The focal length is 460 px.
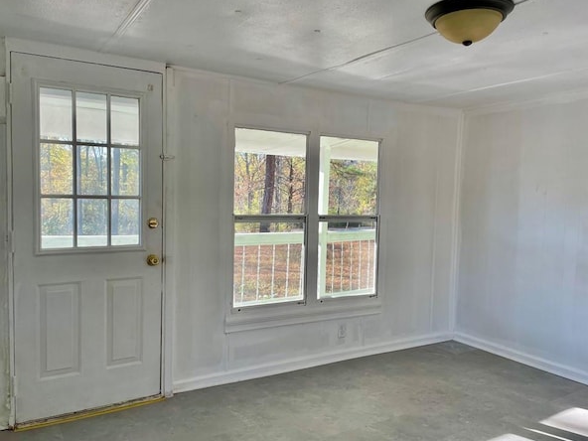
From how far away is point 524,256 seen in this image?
13.3 ft

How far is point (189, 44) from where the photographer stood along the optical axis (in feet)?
8.65

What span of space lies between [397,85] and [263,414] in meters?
2.55

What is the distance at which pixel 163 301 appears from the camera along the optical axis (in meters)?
3.14

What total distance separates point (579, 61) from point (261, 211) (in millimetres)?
2287

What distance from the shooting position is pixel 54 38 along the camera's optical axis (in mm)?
2577

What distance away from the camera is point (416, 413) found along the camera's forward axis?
302 centimetres

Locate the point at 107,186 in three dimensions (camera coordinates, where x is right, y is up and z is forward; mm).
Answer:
(-1168, 215, 2897)

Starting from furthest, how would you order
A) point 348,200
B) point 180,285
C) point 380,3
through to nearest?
point 348,200, point 180,285, point 380,3

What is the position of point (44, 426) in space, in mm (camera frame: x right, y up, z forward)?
(-1468, -1211, 2692)

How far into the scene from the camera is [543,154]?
3.92 meters

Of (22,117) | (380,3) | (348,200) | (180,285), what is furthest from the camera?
(348,200)

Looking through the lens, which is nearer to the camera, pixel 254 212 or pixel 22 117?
pixel 22 117

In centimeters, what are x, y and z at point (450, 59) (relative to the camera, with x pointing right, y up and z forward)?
(95, 98, 286)

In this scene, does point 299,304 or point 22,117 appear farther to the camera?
point 299,304

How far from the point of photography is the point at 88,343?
288cm

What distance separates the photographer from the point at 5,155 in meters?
2.62

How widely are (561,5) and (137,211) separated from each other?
254 cm

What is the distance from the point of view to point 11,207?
8.65 feet

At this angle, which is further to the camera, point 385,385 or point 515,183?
point 515,183

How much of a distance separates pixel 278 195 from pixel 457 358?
2.15 metres

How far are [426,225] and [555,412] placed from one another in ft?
6.14

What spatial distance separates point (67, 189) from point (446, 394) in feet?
9.52
